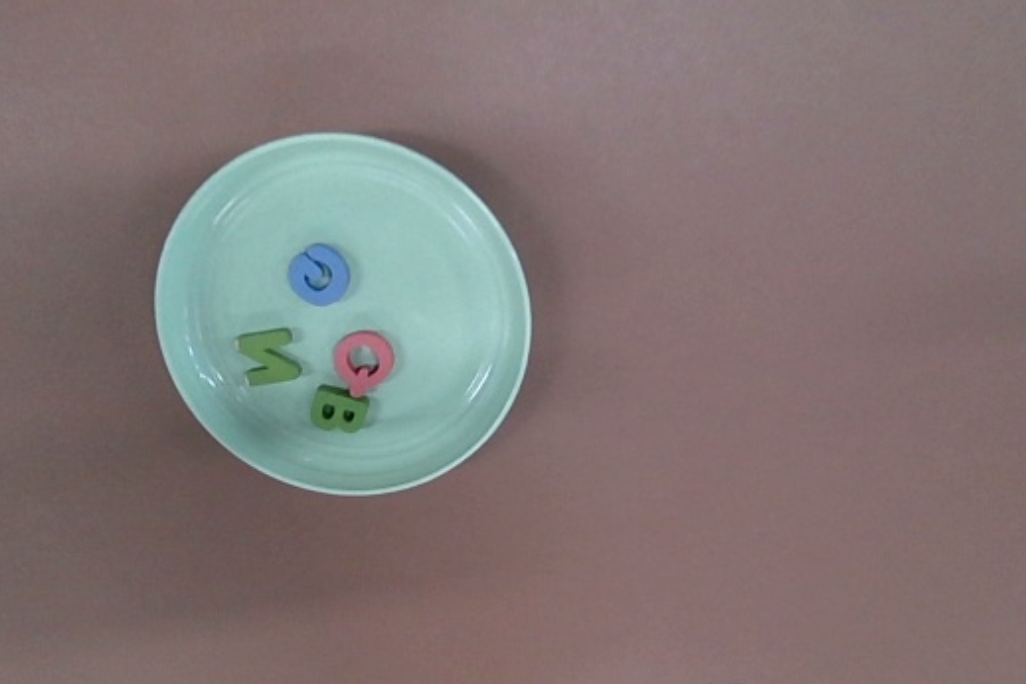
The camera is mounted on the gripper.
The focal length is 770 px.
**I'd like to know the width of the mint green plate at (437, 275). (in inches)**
7.7in.

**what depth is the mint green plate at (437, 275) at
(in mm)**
424mm.

